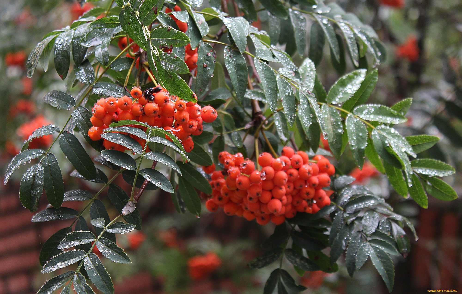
Prompt: The green leaflet at column 333, row 129 less wide than 0.028 m? (Y/N)
Response: Y

Prompt: Before I go further, how long is the green leaflet at column 333, row 129 (metres)? Just the number.
Response: 0.036

Prompt: Using depth, how far is the green leaflet at column 333, row 129 from the cluster of red berries at column 270, row 185 (metres)? Just the number.
Response: 0.057

Prompt: Could you estimate how far the green leaflet at column 333, row 129 is from the camera (metres)? Just the number.
Response: 0.294

Prompt: Find the true width of the serrated leaf at column 236, row 70. Measure in metres. Just the number.
Response: 0.012

Prompt: Depth reading at the cluster of red berries at column 270, row 185 (metres)? Just the number.
Response: 0.297

Prompt: Is it the serrated leaf at column 236, row 70 or the cluster of red berries at column 270, row 185 that's larger?
Response: cluster of red berries

Prompt: How far does the camera sit from the serrated leaf at column 236, row 70 (metres)? Just the number.
Response: 0.281

